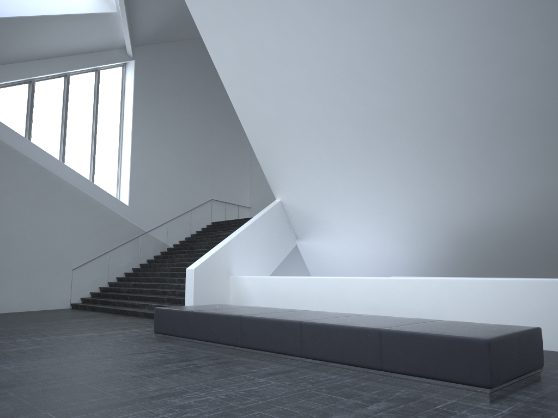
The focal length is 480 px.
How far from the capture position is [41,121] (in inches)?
635

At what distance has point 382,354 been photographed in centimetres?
513

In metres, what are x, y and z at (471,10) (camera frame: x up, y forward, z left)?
(3.15, 7.66, -3.05)

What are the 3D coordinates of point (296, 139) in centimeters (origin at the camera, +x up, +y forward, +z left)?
(193, 1343, -49)

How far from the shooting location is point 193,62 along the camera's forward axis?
73.7 feet

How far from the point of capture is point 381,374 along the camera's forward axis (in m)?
5.14

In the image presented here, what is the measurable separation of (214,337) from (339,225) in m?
9.01

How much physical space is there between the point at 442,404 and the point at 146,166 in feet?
55.5

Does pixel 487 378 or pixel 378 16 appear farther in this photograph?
pixel 378 16

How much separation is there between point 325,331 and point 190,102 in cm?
1815

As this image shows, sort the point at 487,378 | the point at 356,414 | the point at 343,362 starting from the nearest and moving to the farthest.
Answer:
the point at 356,414, the point at 487,378, the point at 343,362

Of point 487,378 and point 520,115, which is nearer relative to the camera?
point 487,378

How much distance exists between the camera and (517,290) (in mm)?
7779

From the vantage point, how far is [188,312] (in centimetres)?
768

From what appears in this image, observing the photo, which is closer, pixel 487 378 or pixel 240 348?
pixel 487 378

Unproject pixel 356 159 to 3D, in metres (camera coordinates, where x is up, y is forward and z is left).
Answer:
(1.28, 12.43, -1.98)

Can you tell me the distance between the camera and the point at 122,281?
57.3 ft

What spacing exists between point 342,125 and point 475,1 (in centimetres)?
467

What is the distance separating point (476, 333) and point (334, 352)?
5.25 ft

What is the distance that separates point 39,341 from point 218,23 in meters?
8.07

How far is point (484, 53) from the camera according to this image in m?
8.07

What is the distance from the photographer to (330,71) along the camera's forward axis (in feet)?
34.8

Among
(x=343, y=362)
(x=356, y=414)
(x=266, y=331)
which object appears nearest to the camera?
(x=356, y=414)
